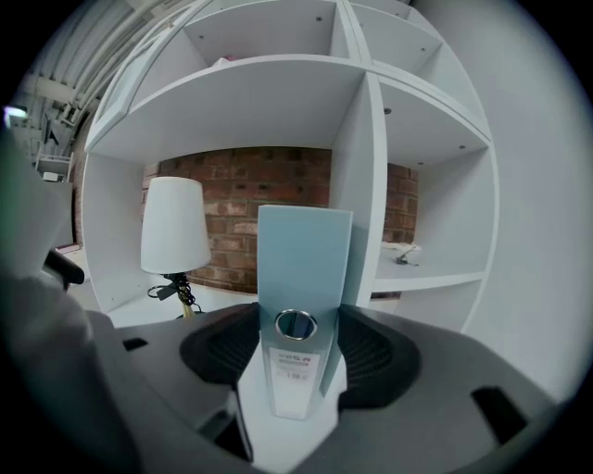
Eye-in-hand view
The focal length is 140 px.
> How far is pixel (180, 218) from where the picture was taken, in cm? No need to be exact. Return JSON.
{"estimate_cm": 21}
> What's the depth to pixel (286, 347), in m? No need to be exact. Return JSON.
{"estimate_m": 0.08}
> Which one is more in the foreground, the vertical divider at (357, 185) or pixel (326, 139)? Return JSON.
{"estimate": "vertical divider at (357, 185)"}
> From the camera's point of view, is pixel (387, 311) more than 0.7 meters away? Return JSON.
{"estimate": false}
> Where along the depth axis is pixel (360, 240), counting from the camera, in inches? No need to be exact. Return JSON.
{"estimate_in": 6}
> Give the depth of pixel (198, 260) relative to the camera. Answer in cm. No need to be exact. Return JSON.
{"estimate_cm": 24}
